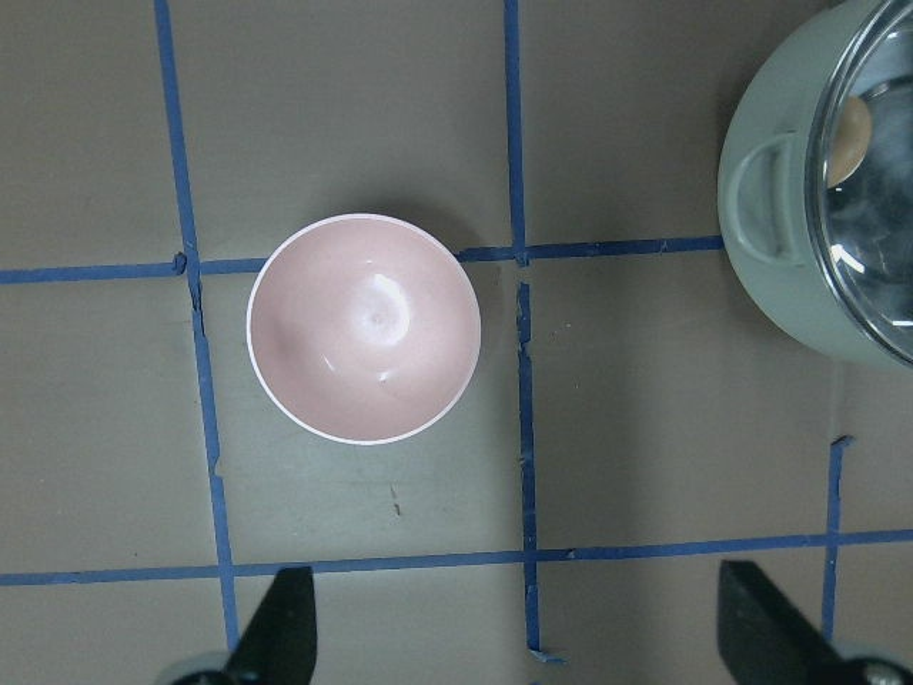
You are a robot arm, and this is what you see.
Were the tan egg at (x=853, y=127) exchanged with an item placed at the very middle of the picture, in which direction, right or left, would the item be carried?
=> Right
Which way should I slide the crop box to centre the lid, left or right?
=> Right
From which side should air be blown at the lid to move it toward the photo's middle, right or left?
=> Right
